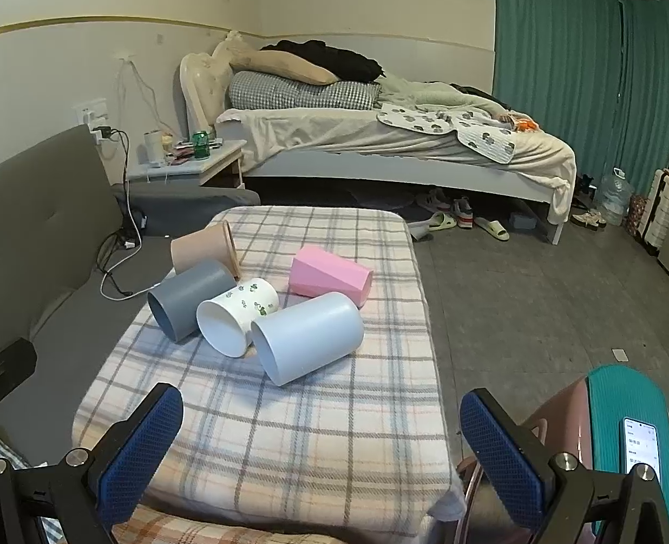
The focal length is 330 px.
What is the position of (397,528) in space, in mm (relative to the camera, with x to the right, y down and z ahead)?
(55, 210, 212)

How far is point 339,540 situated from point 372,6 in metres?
3.380

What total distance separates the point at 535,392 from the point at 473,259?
0.780 m

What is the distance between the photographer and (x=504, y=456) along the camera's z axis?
0.073 metres

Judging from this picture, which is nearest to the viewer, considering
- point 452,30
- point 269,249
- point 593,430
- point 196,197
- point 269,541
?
point 269,541

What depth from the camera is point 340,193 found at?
2.069 m

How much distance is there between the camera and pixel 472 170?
1.542 meters

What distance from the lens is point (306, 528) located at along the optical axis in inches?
8.58

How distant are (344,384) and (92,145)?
1112 mm

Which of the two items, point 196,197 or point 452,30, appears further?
point 452,30

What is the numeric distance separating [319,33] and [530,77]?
6.754ft

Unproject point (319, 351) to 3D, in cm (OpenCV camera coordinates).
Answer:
(-1.5, 7.6, 31.4)

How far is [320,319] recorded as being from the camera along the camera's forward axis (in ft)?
1.060

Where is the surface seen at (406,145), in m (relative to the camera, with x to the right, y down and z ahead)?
(0.358, -0.627, 1.539)

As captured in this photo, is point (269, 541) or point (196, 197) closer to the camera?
point (269, 541)

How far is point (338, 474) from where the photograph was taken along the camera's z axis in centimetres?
24.7

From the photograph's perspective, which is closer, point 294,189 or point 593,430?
point 593,430

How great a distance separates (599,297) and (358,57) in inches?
73.93

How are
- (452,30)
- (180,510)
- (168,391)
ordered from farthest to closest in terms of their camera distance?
(452,30)
(180,510)
(168,391)

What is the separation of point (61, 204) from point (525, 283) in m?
1.834

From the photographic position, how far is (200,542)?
17.2 centimetres

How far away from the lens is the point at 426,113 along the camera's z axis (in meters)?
1.647

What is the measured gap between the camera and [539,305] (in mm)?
1242
